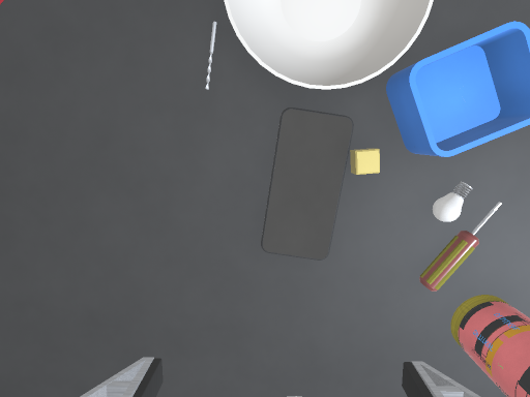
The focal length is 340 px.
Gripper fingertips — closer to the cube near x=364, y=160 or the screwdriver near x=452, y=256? cube
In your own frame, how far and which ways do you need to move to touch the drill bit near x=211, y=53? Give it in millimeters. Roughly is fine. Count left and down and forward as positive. [62, -148, 256]
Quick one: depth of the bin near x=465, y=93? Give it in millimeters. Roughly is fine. 330
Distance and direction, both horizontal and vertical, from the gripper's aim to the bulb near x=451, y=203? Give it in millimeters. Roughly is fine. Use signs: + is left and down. [-171, -6]
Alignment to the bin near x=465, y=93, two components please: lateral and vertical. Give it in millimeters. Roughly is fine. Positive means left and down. [-184, -111]
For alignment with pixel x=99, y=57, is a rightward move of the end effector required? no
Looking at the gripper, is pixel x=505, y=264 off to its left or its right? right
